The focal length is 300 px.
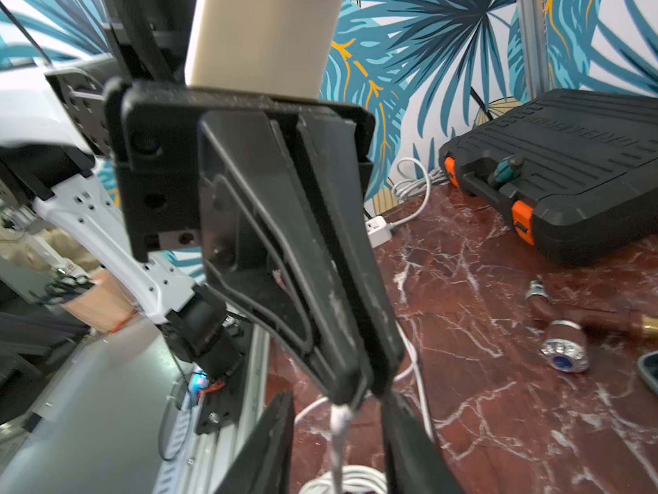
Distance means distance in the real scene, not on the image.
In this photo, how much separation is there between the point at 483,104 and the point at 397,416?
761 mm

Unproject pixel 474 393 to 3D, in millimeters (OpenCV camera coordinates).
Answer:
(155, 144, 321)

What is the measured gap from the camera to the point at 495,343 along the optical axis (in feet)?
1.147

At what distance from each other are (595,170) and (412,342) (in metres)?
0.311

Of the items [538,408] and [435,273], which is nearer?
[538,408]

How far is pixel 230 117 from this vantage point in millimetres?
88

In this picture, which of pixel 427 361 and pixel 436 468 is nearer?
pixel 436 468

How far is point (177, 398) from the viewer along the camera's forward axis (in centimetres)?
51.6

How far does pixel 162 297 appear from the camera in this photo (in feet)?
1.335

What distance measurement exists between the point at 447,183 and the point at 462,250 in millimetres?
232

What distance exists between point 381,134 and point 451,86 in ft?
0.584

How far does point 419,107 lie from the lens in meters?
0.656

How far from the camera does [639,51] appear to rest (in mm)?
442

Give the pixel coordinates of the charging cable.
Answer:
(340, 424)

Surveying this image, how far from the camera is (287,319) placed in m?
0.087

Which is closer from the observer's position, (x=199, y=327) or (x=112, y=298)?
(x=199, y=327)

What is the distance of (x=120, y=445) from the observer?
0.494m

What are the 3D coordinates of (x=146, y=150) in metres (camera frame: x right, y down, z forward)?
(-0.055, -0.028, 0.092)
